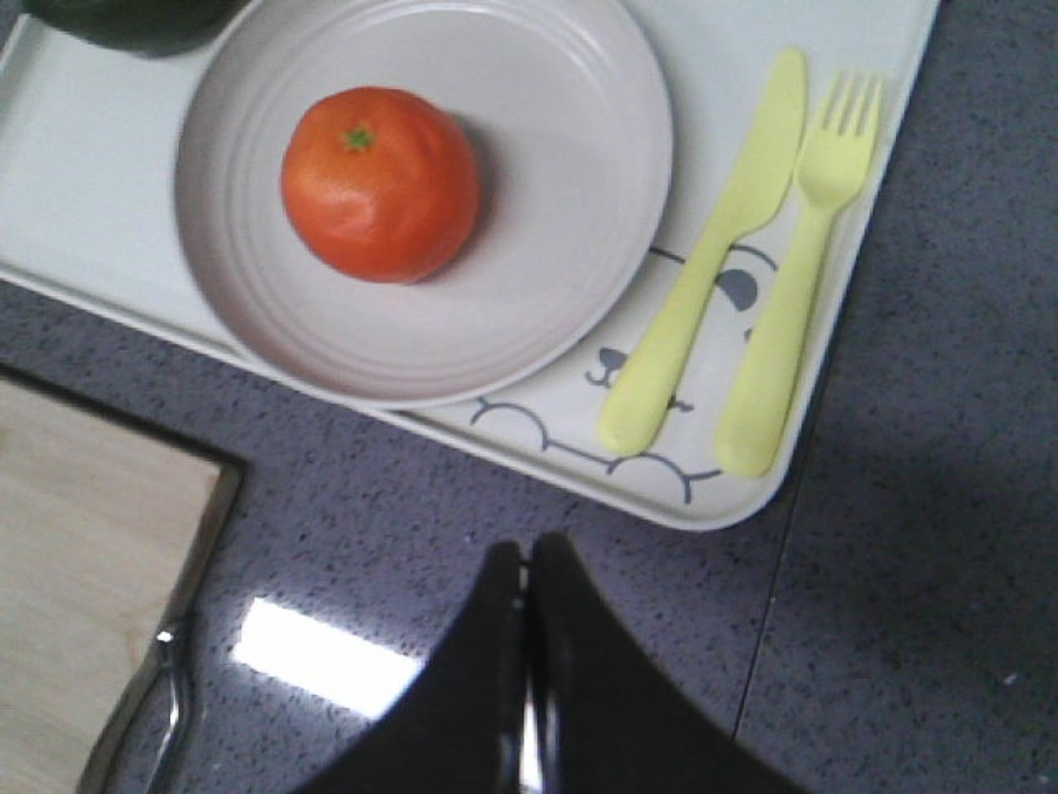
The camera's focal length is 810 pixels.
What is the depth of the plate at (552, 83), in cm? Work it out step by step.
Real size: about 19.2 cm
Opposite edges: (176, 204), (663, 204)
Apparent size = 663 - 176 = 487 px
Distance = focal length * real size / apparent size = 810 * 19.2 / 487 = 31.9 cm
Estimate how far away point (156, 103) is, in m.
0.37
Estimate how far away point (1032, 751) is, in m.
0.27
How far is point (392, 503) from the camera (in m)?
0.32
